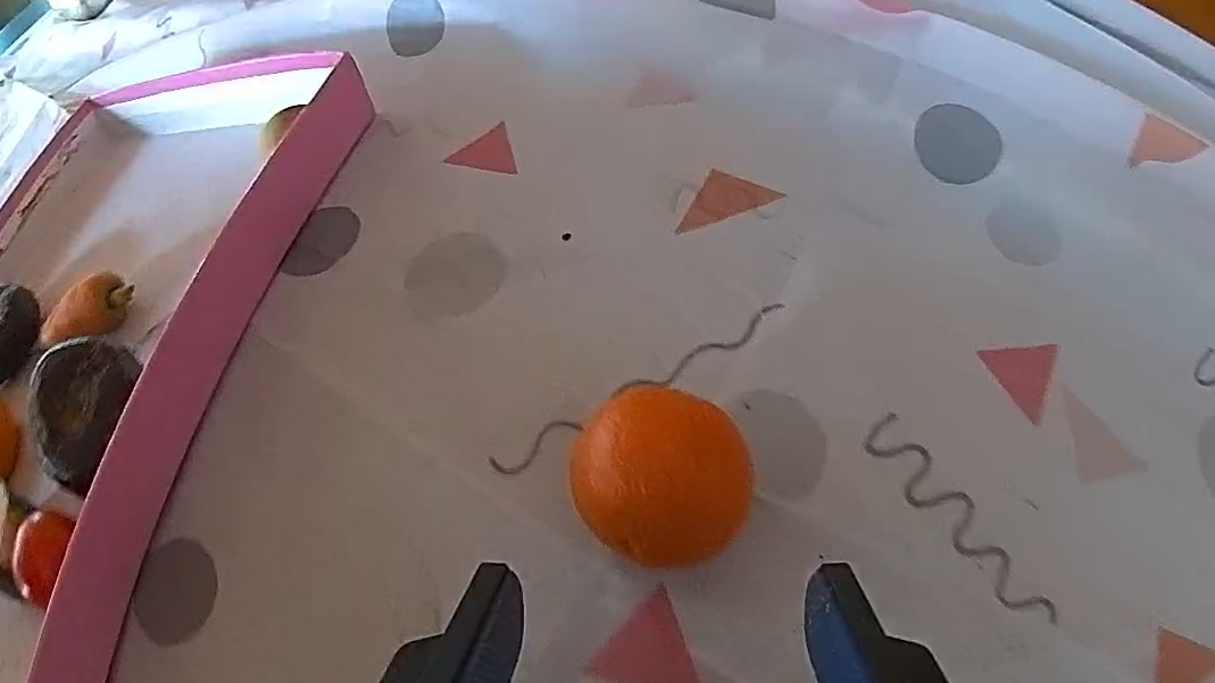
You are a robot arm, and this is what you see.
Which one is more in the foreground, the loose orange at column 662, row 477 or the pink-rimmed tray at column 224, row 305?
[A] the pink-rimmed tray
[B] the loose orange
B
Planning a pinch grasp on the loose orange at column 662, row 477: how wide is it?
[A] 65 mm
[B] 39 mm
B
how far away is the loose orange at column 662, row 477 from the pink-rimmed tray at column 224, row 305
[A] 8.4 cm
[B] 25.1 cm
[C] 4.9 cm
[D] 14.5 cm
D
